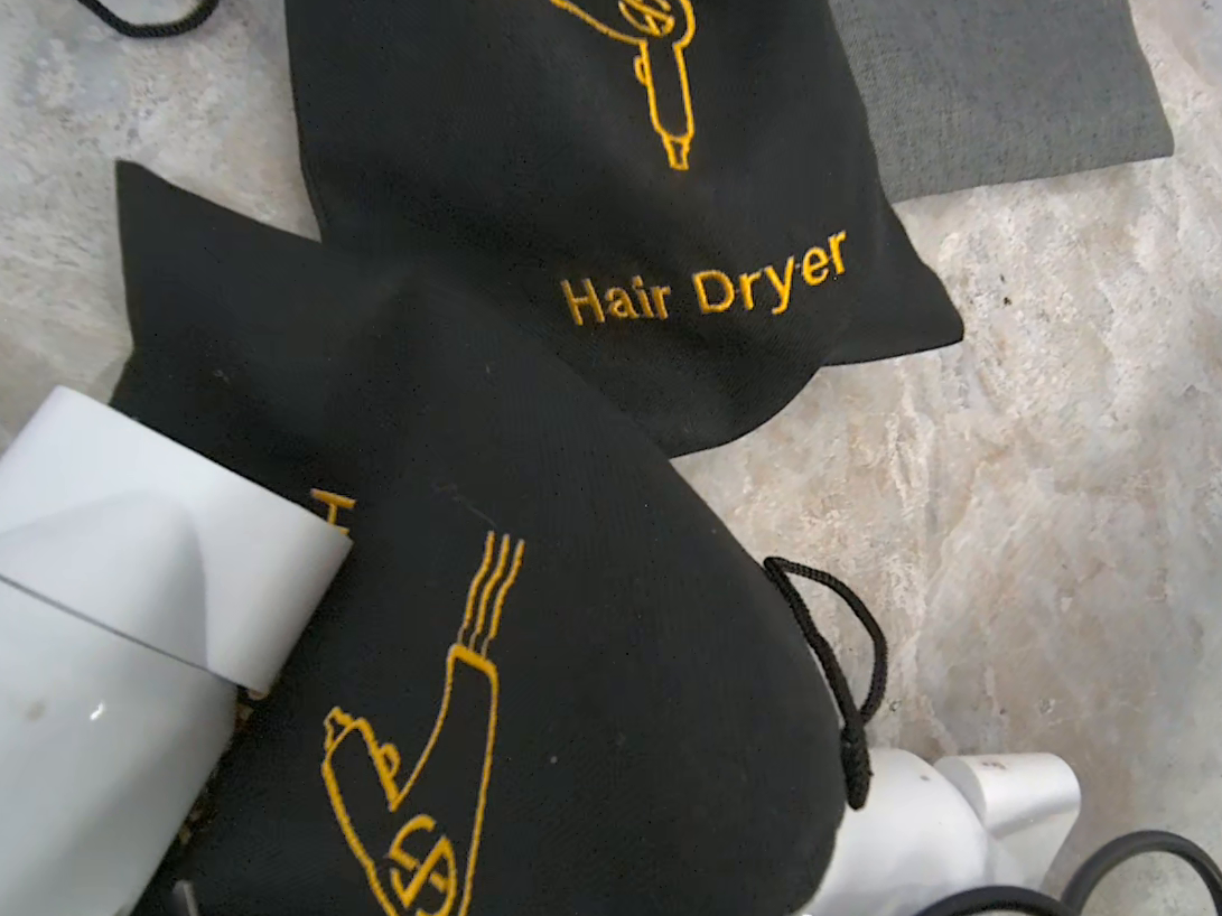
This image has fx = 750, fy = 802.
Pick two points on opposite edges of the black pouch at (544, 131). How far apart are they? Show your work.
Physical size ≈ 15.6 cm
Opposite edges: (319, 219), (832, 19)
Size in pixels = √((832 − 319)² + (219 − 19)²) = 551 px
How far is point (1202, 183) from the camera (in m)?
0.409
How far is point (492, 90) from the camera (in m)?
0.187
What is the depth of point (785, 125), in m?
0.211
